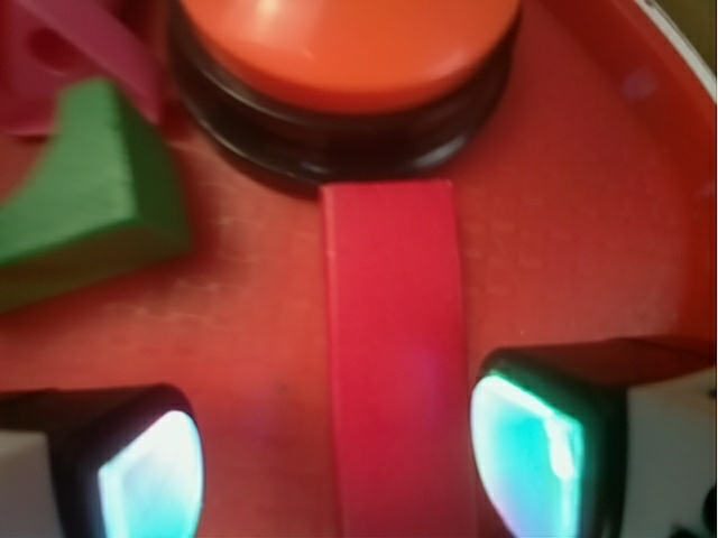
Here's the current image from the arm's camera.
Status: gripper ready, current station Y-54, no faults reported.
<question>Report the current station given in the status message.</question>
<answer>Y-54</answer>
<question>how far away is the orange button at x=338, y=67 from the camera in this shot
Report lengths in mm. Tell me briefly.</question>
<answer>About 61 millimetres.</answer>
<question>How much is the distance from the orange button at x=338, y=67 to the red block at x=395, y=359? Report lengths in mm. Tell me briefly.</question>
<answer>About 55 millimetres.</answer>
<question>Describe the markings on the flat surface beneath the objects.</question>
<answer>Faint, uneven light lines</answer>
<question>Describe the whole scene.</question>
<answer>A long red block lies on a red surface with a raised edge, just below an orange dome on a round black base. A green block with a curved cutout and part of a magenta piece are at the upper left. Two dark gripper fingers with shiny, bluish-green tips reach in from the lower corners.</answer>
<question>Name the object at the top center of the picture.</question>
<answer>It is an orange, dome-shaped button on a round black base.</answer>
